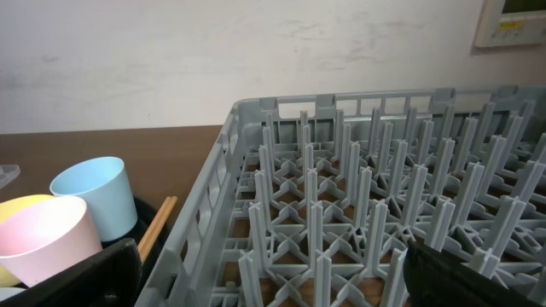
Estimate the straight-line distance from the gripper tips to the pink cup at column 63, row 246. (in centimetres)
23.7 cm in a straight line.
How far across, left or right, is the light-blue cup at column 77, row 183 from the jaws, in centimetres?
Approximately 23.6 cm left.
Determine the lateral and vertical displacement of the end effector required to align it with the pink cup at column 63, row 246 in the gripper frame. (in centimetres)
The gripper should go 18.2 cm left and 10.4 cm down.
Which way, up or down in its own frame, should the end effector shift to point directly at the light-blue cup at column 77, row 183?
You'd move down.
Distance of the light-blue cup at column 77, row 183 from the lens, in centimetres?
I'd say 33.3 cm.
